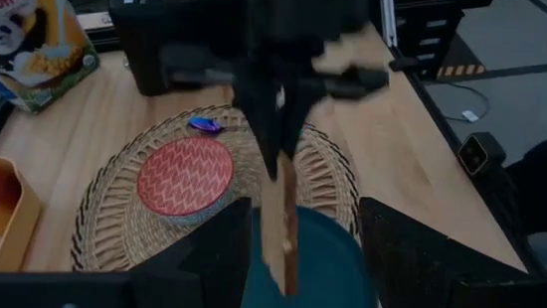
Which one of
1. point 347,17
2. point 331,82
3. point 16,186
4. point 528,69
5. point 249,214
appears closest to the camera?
point 249,214

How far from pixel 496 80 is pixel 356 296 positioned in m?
2.075

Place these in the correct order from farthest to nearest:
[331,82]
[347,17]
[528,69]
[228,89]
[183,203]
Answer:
1. [528,69]
2. [228,89]
3. [183,203]
4. [331,82]
5. [347,17]

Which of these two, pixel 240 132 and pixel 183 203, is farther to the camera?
pixel 240 132

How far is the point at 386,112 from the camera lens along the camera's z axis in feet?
1.748

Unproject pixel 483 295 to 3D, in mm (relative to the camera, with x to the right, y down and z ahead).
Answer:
(34, 23, 50)

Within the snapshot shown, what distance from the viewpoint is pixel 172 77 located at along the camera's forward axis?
244 millimetres

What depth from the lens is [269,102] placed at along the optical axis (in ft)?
0.819

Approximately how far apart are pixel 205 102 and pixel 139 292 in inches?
22.03

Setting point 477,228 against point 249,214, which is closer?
point 249,214

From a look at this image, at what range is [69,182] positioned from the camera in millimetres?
481

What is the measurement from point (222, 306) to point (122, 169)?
1.535 ft

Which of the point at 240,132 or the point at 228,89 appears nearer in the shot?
the point at 240,132

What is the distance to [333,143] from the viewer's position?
49.0 cm

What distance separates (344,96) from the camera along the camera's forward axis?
30.2cm

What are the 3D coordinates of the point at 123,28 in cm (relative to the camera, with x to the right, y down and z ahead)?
(-23.1, -19.4, 50.2)

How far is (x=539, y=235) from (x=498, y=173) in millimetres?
97

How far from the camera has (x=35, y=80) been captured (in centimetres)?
56.6

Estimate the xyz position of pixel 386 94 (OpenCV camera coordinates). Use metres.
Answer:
(0.198, -0.104, 0.560)

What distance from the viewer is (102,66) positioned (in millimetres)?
670

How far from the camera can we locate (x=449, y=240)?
7.3 cm

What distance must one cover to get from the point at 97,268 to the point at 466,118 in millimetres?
1843
